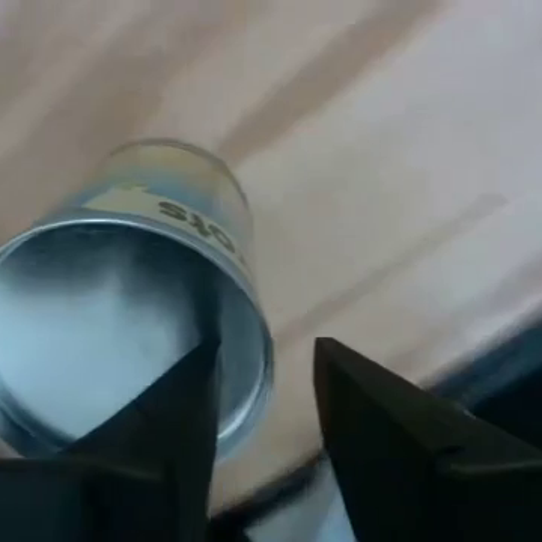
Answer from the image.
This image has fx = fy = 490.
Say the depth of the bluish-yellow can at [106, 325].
approx. 116 mm
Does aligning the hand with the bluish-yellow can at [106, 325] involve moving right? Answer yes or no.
no
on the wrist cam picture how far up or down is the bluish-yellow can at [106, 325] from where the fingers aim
5 mm up
